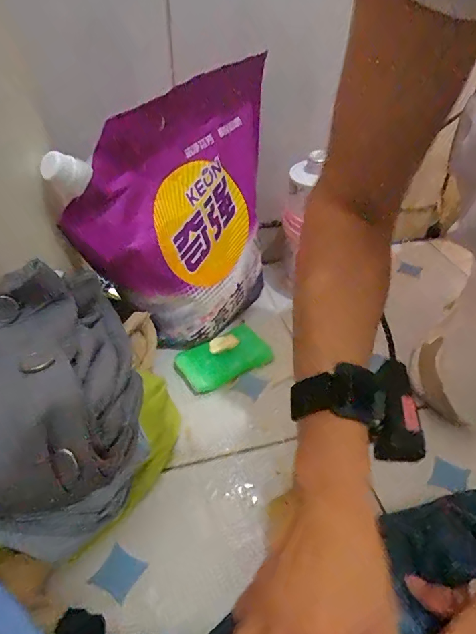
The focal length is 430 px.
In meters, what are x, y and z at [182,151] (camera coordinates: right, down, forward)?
(-0.053, -0.159, 0.407)

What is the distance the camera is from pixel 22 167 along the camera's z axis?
0.317 meters

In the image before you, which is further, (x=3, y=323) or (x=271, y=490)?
(x=271, y=490)

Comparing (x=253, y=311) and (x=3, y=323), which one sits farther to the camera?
(x=253, y=311)

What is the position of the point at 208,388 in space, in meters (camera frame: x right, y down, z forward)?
(-0.032, 0.077, 0.456)

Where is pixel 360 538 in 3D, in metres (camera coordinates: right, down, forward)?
(0.074, 0.134, 0.258)

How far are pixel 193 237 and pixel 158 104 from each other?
0.128 meters

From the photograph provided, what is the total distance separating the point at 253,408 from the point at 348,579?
213 millimetres

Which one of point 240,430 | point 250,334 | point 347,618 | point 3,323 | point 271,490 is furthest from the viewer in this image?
point 250,334

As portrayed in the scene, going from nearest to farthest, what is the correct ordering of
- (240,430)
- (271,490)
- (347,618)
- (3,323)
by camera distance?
(347,618)
(3,323)
(271,490)
(240,430)

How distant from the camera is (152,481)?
0.378m

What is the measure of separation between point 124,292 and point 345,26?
0.405m

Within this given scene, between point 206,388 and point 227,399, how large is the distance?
0.083ft

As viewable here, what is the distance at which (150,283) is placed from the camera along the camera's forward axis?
426 millimetres

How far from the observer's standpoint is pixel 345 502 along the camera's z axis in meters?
0.267

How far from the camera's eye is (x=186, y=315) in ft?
1.522

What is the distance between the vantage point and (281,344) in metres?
0.495

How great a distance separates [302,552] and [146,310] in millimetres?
279

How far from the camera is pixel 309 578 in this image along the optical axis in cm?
25.0

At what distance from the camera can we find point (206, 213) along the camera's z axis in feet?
1.446

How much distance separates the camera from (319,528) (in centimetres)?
26.0

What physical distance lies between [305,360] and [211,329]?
193 millimetres

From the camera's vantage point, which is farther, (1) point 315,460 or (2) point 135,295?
(2) point 135,295
